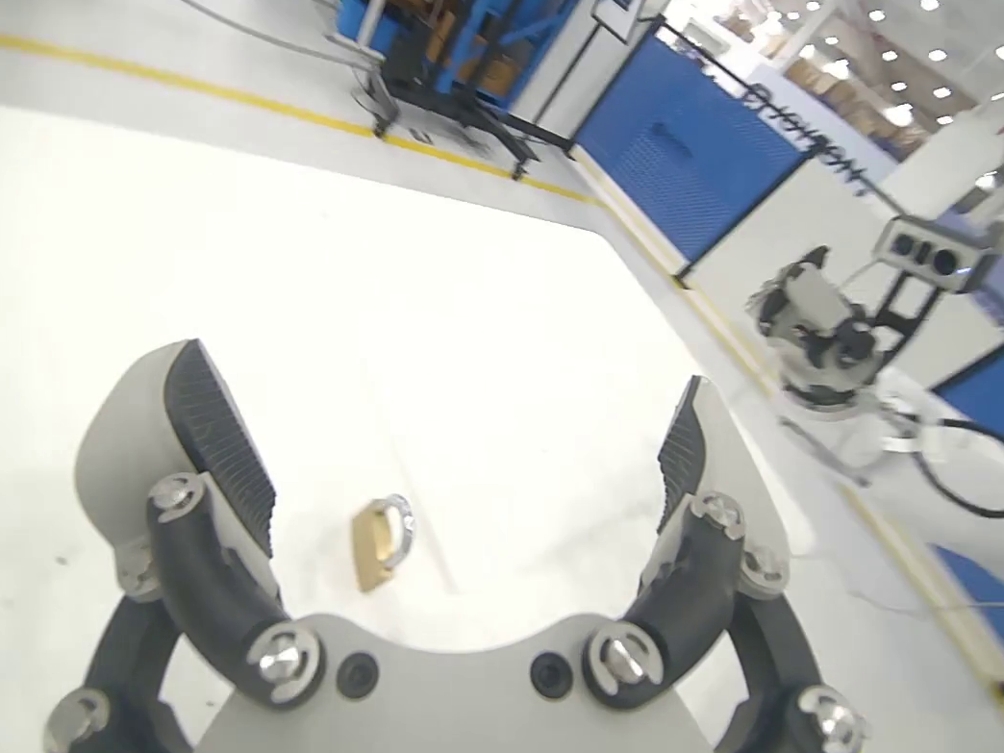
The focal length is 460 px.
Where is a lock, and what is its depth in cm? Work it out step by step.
Location: (373, 542)
Edges: (380, 498), (387, 581)
Size in the image = √((387 − 380)² + (581 − 498)²) = 83 px
Real size ≈ 4.4 cm
Distance = focal length × real size ÷ size in the image = 460 × 4.4 ÷ 83 = 24.4 cm
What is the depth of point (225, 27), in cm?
206.7
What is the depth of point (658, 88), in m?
3.07
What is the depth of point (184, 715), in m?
0.19
